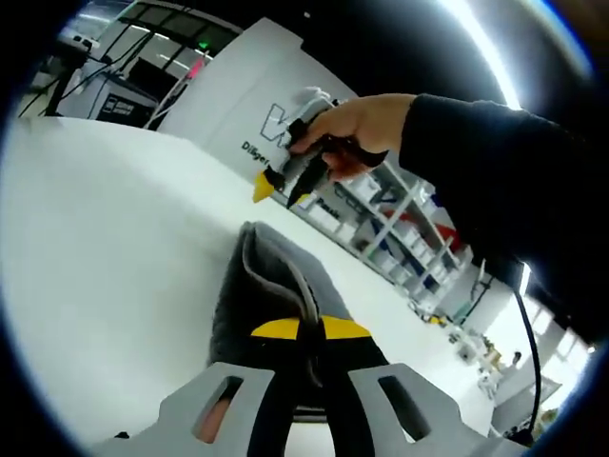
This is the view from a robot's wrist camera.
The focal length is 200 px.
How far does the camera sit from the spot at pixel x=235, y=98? 209.7 centimeters or so.
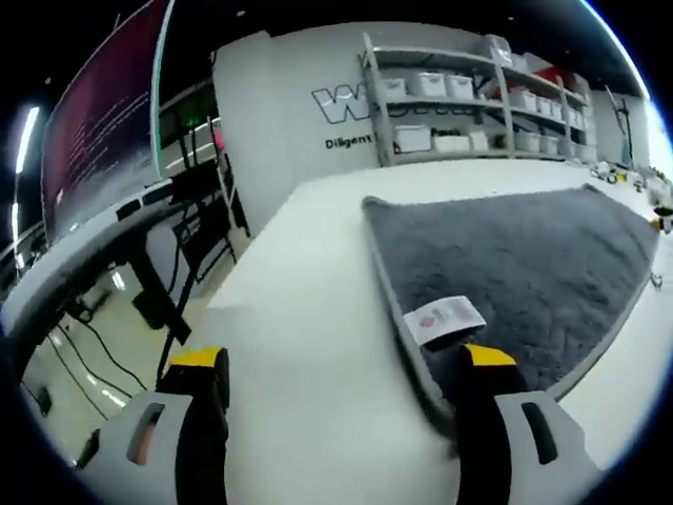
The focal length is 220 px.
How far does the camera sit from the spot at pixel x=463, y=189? 41.7 centimeters or so.
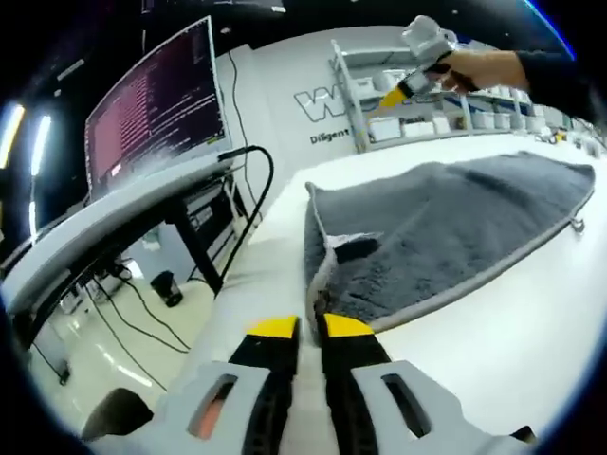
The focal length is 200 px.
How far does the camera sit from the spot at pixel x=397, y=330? 9.8 centimeters or so.
